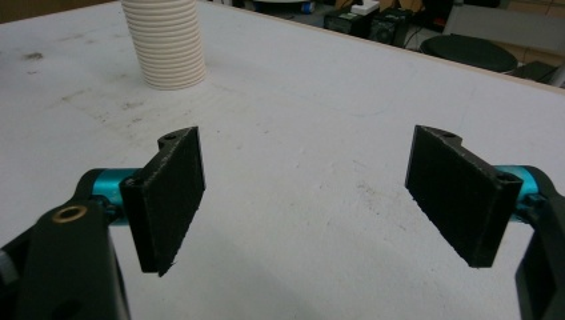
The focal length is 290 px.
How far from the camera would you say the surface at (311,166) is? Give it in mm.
approx. 236 mm
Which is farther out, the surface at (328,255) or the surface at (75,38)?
the surface at (75,38)
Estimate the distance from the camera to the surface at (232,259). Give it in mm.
approx. 174 mm
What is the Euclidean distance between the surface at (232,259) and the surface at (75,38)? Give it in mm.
approx. 459 mm
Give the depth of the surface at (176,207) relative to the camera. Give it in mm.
approx. 86 mm
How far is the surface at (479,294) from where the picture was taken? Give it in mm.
approx. 162 mm
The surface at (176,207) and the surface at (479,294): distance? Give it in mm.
approx. 173 mm
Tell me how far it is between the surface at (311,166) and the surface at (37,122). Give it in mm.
approx. 262 mm
